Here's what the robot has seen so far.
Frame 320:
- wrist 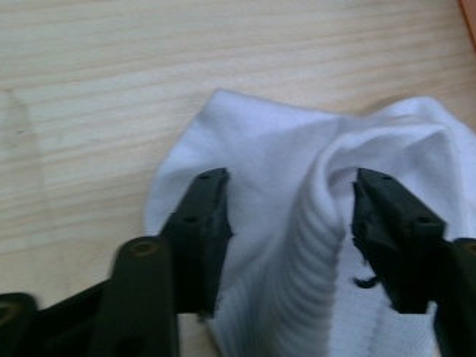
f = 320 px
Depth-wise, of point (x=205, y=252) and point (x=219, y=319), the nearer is point (x=205, y=252).
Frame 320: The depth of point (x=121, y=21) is 0.13 m.
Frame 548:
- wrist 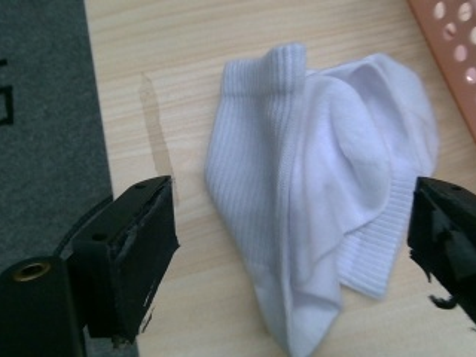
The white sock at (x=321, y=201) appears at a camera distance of 0.17 m.
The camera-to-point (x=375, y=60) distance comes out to 0.18 m.
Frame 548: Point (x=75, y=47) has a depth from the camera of 1.00 m.
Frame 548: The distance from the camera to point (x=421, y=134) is 0.18 m.
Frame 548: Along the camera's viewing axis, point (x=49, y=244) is 0.86 m out.
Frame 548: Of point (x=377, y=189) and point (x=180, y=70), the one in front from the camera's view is point (x=377, y=189).
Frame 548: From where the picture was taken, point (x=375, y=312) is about 0.17 m away.
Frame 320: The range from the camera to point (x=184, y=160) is 0.10 m.
